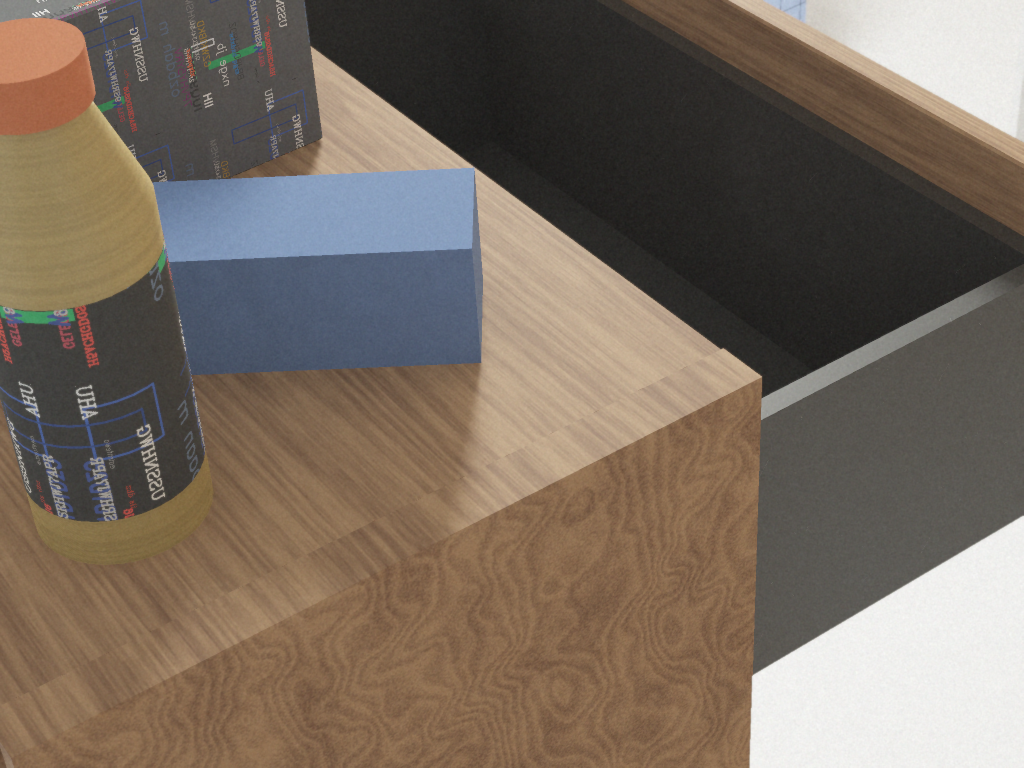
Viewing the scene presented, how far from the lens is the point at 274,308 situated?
55.2 centimetres

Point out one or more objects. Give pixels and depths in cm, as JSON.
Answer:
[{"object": "block", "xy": [326, 270], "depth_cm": 54.4}]

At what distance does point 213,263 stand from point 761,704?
1.893 metres

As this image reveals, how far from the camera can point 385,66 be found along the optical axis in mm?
896

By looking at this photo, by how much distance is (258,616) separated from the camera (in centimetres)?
48.8

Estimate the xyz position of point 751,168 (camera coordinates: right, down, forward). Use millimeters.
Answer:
(95, -86, 784)

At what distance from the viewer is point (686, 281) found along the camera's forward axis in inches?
33.77

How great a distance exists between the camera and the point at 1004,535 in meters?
2.554

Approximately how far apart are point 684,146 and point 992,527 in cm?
20.6

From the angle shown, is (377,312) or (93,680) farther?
(377,312)

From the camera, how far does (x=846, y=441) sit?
641mm

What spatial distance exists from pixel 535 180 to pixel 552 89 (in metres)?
0.054

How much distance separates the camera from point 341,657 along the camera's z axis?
0.506m

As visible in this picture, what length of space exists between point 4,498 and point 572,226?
41.5 centimetres

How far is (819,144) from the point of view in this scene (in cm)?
74.0

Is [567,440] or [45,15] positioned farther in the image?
[45,15]

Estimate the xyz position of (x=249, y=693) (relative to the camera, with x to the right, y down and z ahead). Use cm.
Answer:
(-6.6, 7.7, 49.2)

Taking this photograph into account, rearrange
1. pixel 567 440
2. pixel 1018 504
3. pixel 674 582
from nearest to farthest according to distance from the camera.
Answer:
pixel 567 440 < pixel 674 582 < pixel 1018 504
